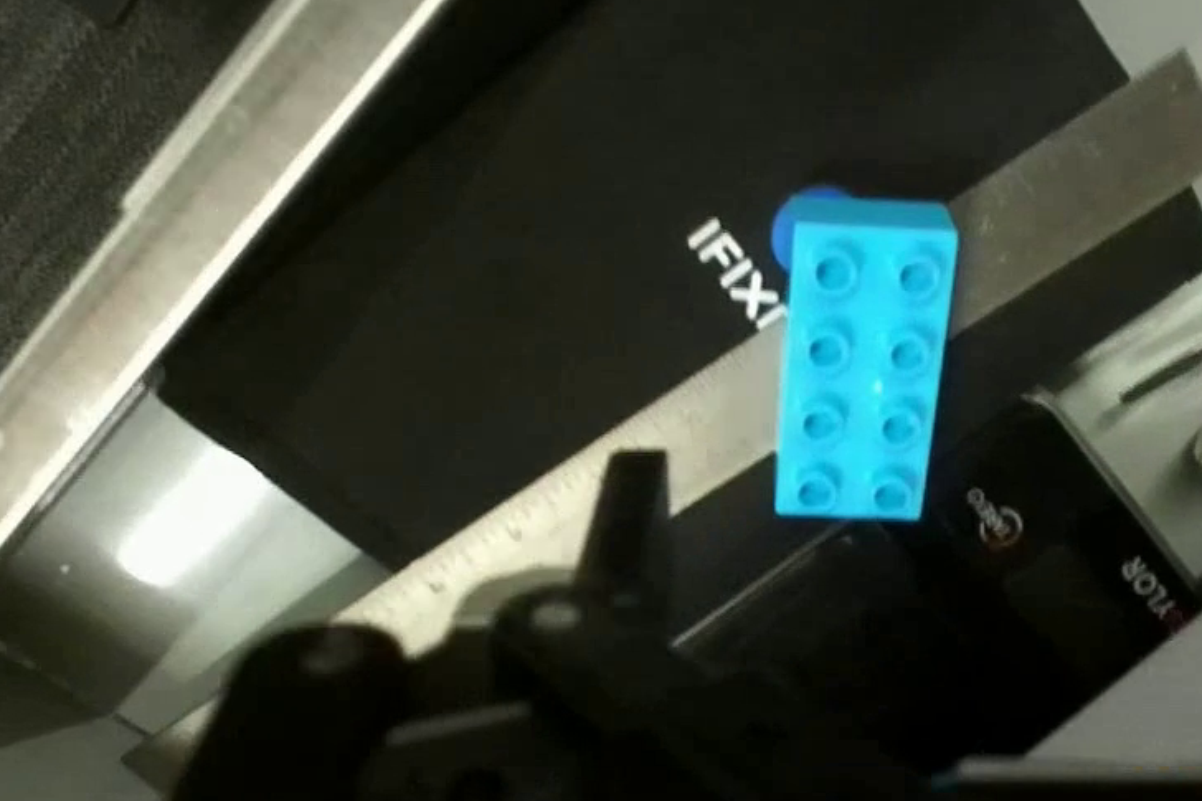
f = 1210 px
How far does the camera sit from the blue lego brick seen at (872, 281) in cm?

22.5

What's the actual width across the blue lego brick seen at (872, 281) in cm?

3.0

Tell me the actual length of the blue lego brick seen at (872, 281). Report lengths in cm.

6.3

